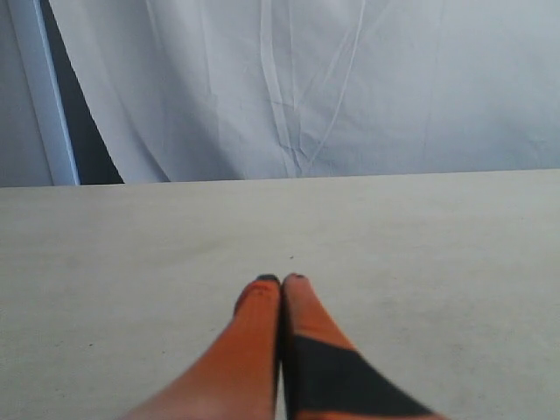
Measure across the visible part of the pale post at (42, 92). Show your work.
Physical size ≈ 5.3 cm
Opposite edges: (31, 95), (59, 88)
Size in pixels = √((59 - 31)² + (95 - 88)²) = 29 px
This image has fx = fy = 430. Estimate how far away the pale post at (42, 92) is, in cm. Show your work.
Distance = focal length × physical size / size in pixels = 430 × 5.3 / 29 = 78.6 cm
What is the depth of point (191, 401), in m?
0.06
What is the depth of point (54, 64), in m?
0.76
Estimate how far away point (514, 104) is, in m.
0.79
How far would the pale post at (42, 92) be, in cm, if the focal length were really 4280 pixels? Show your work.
Distance = focal length × physical size / size in pixels = 4280 × 5.3 / 29 = 782.2 cm
